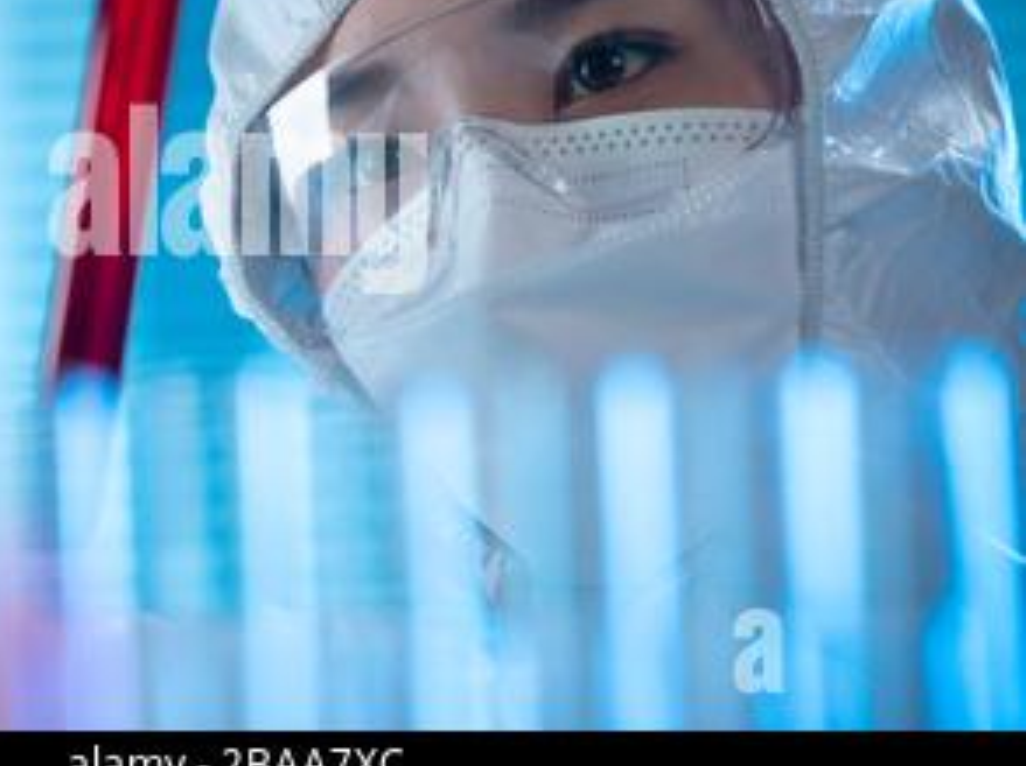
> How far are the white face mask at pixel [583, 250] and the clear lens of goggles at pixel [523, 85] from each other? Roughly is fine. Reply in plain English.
The 3D distance between the white face mask at pixel [583, 250] and the clear lens of goggles at pixel [523, 85] comes to 5 centimetres.
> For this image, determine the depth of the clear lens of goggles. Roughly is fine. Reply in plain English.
The distance from the camera to the clear lens of goggles is 80 centimetres.
